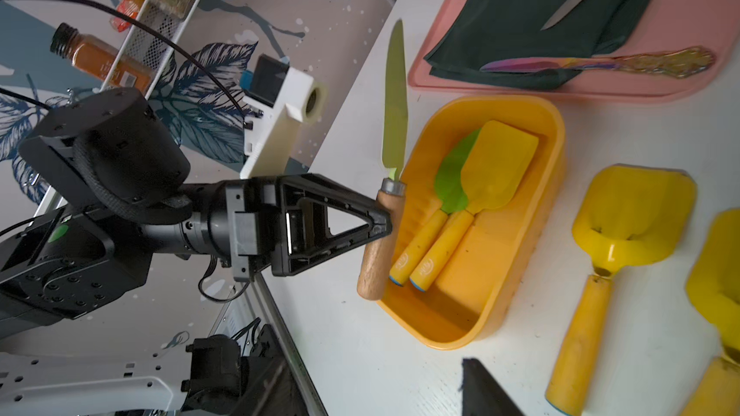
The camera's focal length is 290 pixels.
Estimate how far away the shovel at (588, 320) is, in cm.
22.6
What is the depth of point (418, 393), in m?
0.323
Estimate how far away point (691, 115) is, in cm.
24.8
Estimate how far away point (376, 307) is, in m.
0.402
